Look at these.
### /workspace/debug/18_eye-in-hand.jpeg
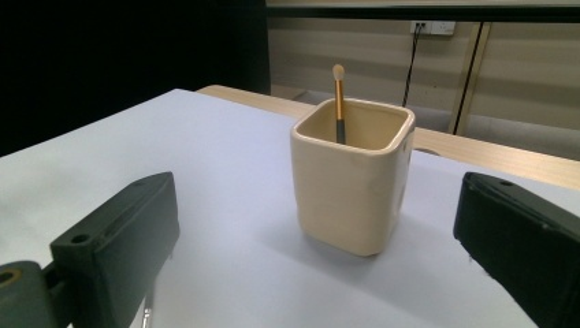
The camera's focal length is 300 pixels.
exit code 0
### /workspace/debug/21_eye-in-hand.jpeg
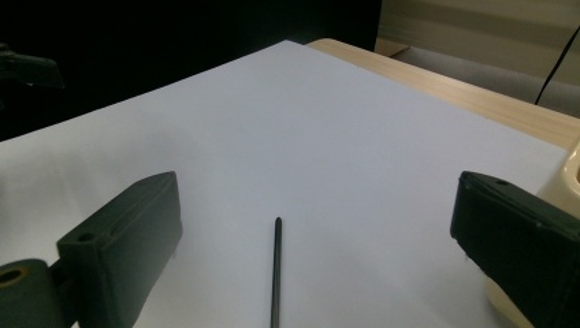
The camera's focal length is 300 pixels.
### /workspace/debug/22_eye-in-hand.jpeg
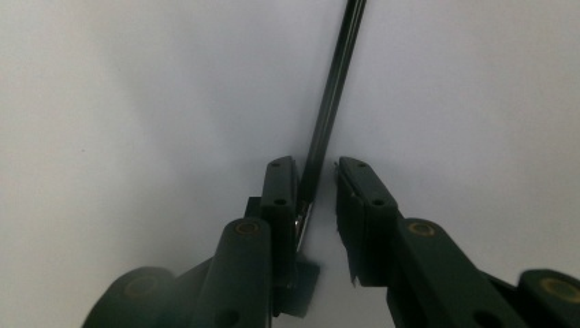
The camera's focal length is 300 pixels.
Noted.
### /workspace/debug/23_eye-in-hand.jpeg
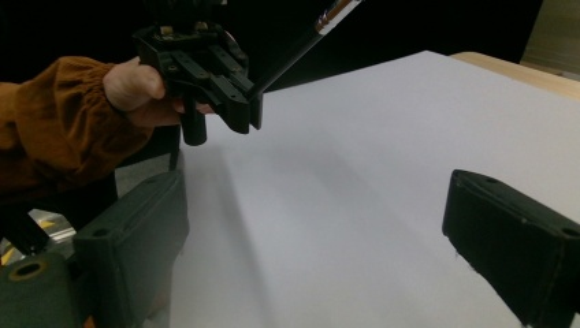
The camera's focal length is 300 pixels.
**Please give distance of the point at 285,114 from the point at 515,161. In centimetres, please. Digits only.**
29.5

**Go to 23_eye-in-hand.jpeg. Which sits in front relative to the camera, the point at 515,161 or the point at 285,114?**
point at 515,161

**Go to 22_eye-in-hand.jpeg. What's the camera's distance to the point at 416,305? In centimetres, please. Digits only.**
5.7

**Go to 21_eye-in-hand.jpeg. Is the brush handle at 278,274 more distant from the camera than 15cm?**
yes

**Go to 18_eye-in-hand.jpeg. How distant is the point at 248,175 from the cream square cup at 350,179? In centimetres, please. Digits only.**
19.0

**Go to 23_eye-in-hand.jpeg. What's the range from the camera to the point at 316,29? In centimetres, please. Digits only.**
11.2

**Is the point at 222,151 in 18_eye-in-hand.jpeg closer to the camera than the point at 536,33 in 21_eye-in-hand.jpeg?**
yes

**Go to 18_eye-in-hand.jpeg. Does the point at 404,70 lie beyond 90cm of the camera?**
yes

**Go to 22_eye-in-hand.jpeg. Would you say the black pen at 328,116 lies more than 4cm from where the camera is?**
yes

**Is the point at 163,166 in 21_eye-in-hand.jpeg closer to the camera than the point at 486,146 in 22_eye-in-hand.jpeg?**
no

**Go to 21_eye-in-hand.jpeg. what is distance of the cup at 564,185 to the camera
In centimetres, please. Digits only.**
12.4

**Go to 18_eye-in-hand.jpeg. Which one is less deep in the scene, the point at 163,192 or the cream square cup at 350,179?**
point at 163,192

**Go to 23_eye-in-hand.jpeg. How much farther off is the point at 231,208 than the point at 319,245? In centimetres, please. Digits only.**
5.4

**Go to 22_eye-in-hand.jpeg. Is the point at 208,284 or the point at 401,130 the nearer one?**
point at 208,284

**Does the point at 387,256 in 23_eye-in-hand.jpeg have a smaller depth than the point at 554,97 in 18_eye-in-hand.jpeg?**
yes

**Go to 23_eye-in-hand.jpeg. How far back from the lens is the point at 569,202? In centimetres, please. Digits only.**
24.4

